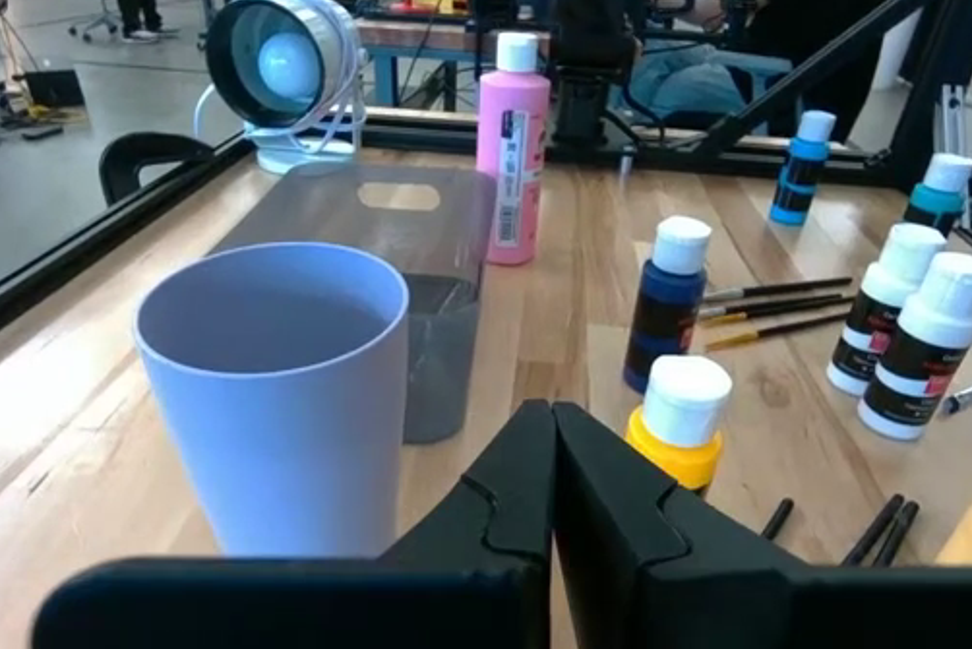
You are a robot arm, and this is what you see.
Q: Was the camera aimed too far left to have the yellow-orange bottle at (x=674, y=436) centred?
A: Yes
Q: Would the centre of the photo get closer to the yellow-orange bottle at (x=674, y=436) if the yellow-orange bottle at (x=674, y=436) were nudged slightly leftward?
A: Yes
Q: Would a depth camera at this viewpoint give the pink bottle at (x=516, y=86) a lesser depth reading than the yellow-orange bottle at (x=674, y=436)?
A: No
